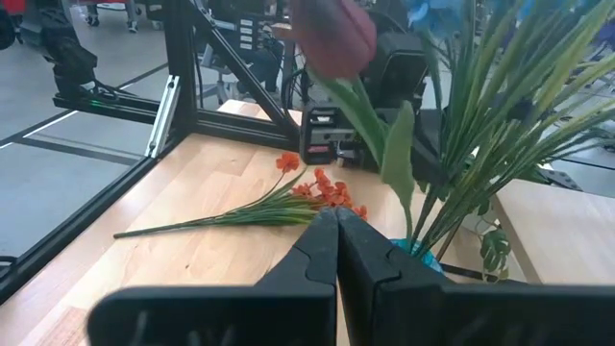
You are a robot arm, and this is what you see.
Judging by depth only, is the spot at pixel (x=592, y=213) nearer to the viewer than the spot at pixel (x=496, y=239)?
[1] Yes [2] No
[1]
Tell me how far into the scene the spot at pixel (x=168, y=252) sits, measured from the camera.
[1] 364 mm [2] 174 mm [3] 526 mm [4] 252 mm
[1]
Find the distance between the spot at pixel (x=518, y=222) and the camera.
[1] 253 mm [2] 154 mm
[1]
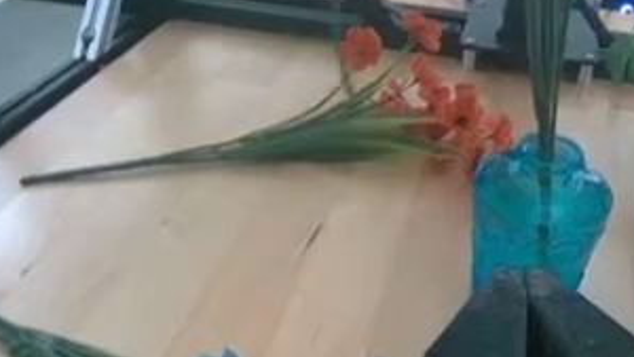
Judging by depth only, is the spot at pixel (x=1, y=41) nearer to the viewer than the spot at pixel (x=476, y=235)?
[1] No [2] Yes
[1]
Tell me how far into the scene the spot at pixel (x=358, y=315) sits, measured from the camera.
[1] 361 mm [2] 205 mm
[1]
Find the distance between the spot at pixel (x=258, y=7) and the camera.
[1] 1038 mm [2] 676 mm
[2]
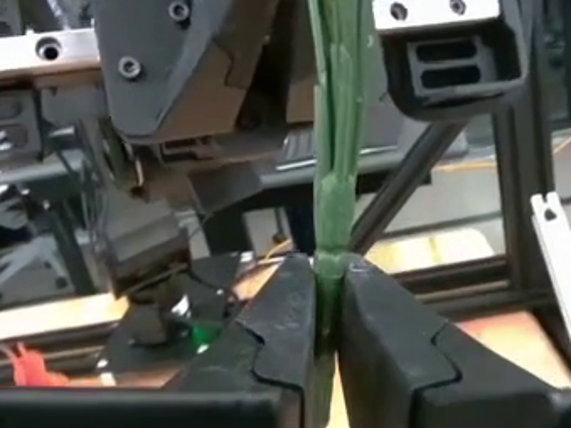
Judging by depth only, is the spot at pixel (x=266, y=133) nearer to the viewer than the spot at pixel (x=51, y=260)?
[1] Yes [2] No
[1]
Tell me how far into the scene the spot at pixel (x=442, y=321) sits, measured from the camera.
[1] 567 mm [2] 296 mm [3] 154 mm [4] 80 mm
[4]
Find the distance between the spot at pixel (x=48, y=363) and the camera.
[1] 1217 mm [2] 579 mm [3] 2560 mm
[2]
